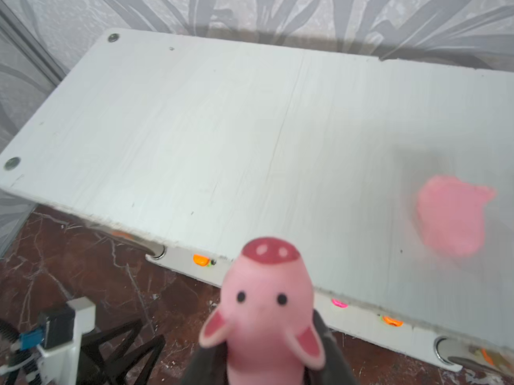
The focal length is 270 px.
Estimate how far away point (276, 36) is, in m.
0.46
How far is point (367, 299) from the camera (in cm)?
15.3
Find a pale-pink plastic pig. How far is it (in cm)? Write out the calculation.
Position in the image: (452, 201)
Edges: (442, 253), (460, 180)
Size in the image = sqrt((460 - 442)^2 + (253 - 180)^2) = 75 px
Real size ≈ 4.0 cm
Depth = focal length * real size / size in the image = 270 * 4.0 / 75 = 14.4 cm
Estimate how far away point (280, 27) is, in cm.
43.9
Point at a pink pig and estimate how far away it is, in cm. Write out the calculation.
Position in the image: (261, 319)
Edges: (200, 332), (312, 312)
Size in the image = sqrt((312 - 200)^2 + (332 - 312)^2) = 114 px
Real size ≈ 3.3 cm
Depth = focal length * real size / size in the image = 270 * 3.3 / 114 = 7.8 cm
